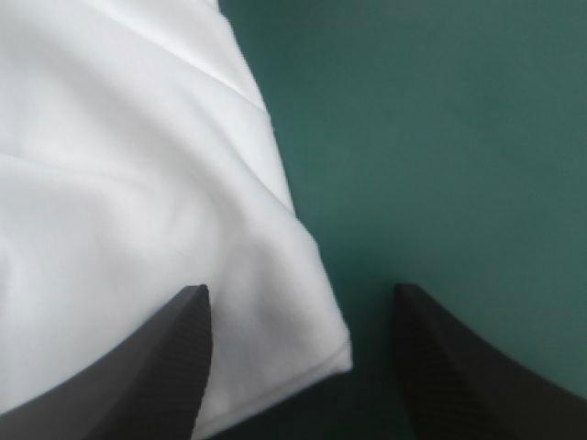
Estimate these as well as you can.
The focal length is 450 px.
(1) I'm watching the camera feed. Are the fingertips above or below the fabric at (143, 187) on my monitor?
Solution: below
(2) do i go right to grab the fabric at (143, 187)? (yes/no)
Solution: no
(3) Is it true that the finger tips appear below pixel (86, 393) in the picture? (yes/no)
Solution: no
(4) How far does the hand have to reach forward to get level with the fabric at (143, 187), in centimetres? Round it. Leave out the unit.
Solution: 3
